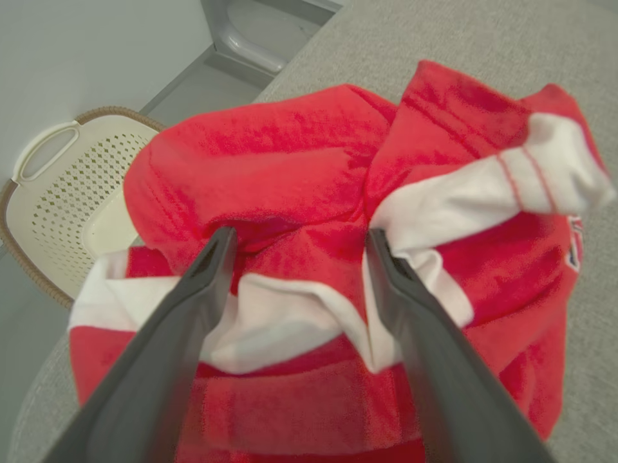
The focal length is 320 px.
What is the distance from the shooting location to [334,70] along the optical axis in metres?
0.23

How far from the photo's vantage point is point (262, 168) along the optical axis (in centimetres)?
11.9

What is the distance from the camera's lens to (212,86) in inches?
24.90

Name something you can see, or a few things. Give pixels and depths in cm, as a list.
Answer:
- crumpled red jersey (265, 148): 13.2 cm
- cream perforated laundry basket (65, 193): 47.9 cm

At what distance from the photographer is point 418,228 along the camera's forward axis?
3.62 inches

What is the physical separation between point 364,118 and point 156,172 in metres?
0.09

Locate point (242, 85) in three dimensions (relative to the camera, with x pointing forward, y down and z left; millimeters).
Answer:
(641, -309, 140)

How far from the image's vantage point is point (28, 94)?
14.71 inches

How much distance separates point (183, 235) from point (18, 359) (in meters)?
0.56

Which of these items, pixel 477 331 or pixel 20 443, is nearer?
pixel 477 331

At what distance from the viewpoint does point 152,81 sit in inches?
20.58

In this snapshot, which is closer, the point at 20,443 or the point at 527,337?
the point at 527,337

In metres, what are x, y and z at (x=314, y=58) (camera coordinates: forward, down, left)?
(0.233, -0.132, -0.004)

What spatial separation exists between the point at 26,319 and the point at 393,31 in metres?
0.64

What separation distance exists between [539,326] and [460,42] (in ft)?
0.70

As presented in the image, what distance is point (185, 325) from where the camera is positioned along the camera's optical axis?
0.07 m

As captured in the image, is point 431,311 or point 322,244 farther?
point 322,244

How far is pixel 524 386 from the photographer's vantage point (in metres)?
0.10
